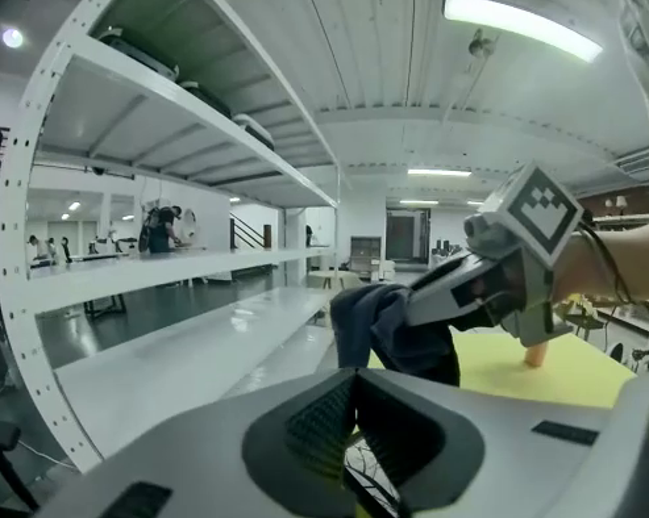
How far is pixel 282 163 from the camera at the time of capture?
0.862 metres

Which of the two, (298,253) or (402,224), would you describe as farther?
(402,224)

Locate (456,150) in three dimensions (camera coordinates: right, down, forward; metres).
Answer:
(2.304, -2.012, 2.891)

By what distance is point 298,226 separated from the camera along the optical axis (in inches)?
81.39

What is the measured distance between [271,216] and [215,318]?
464.0 cm

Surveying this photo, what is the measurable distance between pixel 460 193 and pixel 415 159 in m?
2.389

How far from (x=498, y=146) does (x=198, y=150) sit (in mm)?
4058

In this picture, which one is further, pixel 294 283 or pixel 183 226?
pixel 183 226

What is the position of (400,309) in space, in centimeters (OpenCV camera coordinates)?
(6.5, 4.3, 15.7)

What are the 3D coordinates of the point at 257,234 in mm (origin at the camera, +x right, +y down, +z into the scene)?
(-1743, -638, 5085)

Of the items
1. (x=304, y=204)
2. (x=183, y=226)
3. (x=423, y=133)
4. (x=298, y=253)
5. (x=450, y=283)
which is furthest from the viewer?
(x=183, y=226)

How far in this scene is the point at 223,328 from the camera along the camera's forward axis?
933mm

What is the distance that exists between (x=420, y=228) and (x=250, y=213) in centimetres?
524.8

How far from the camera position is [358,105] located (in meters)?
2.208

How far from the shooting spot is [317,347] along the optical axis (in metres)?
1.657

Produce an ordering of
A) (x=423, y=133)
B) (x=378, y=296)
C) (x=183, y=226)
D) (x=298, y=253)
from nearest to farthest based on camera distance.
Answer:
(x=378, y=296) → (x=298, y=253) → (x=423, y=133) → (x=183, y=226)

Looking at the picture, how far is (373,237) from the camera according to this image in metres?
5.326

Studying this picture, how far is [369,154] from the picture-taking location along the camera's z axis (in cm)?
361.1

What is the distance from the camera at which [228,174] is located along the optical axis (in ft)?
3.275

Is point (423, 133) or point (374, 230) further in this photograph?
point (374, 230)

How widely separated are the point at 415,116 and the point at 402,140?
2.895 ft

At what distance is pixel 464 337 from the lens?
22.18 inches

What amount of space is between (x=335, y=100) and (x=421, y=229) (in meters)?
4.983
